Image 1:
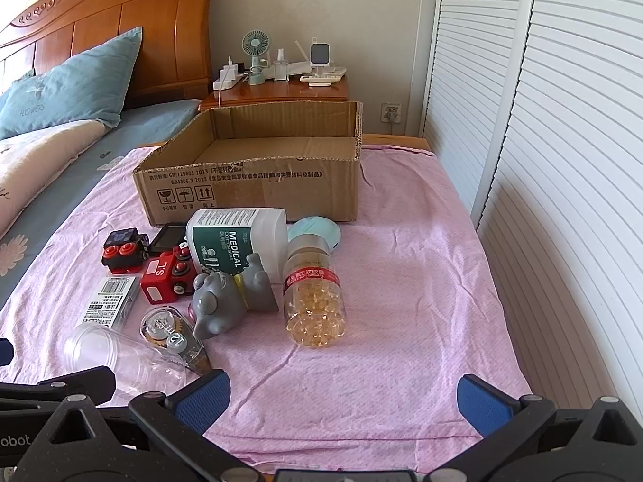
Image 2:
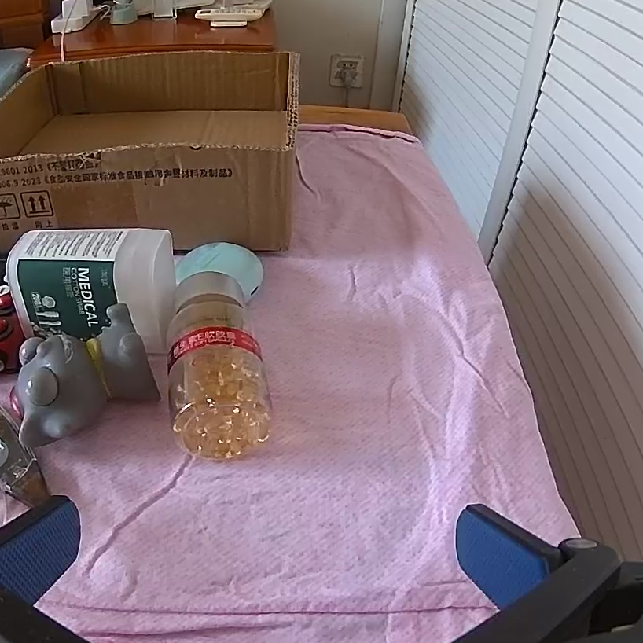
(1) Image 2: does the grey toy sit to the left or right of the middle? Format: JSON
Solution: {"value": "left"}
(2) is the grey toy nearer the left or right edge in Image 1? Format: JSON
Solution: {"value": "left"}
